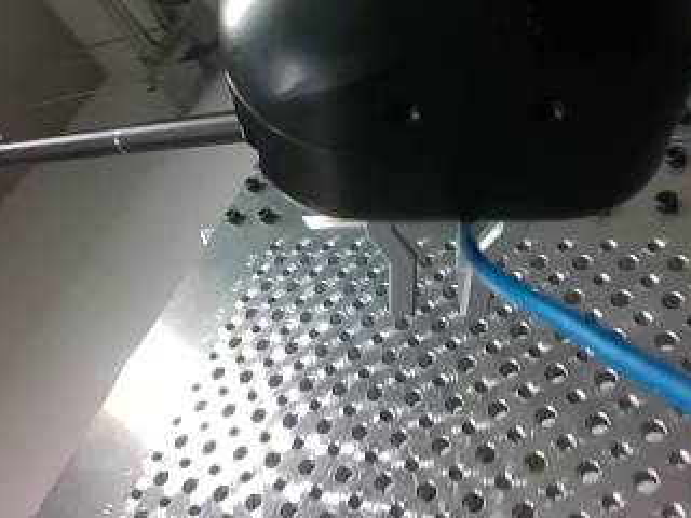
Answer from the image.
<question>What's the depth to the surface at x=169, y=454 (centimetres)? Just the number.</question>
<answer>33.6</answer>
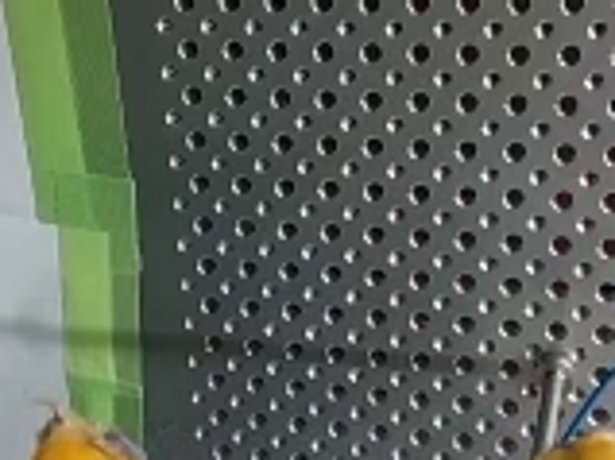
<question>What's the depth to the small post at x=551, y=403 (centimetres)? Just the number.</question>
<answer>48.4</answer>
